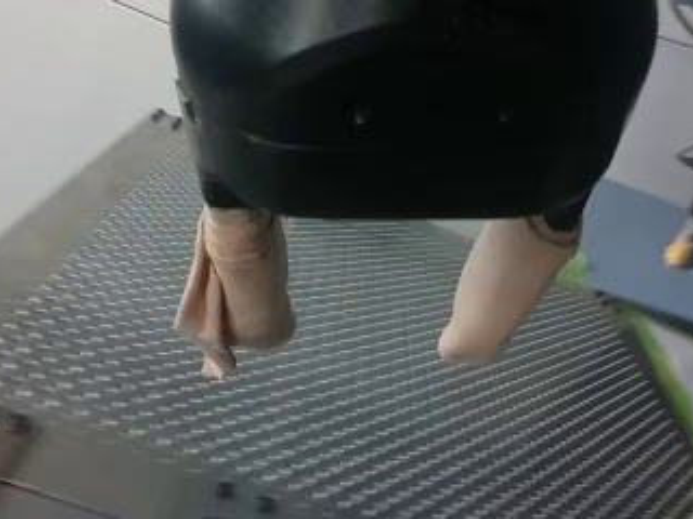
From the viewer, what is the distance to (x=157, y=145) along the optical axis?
0.888m

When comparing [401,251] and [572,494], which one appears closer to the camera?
[572,494]

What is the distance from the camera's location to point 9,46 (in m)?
1.411

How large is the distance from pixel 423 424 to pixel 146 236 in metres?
0.338

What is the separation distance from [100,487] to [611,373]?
26.98 inches

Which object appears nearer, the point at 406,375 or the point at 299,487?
the point at 299,487

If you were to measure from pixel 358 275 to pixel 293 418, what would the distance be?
30.0 cm

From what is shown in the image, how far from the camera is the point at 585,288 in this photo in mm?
1115

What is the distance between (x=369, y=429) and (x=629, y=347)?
569mm

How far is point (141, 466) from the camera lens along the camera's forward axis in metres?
0.433

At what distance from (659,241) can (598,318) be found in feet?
1.457

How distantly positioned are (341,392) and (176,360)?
15.0 centimetres

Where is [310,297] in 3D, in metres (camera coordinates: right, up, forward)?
(-0.039, -0.041, 0.716)

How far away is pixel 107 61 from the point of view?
1.419 meters

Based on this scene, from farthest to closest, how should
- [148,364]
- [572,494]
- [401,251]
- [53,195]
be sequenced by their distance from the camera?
[401,251], [53,195], [572,494], [148,364]

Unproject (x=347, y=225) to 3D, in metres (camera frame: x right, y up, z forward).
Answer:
(0.002, 0.047, 0.928)

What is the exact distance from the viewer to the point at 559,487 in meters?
0.608

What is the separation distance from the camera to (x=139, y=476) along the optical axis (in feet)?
1.392

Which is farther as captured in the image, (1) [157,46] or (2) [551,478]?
(1) [157,46]

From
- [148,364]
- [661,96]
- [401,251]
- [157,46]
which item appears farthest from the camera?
[661,96]

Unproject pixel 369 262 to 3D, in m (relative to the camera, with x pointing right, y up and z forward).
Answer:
(0.030, -0.004, 0.854)

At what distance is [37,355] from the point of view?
0.478 metres

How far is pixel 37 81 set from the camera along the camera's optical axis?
4.736 ft
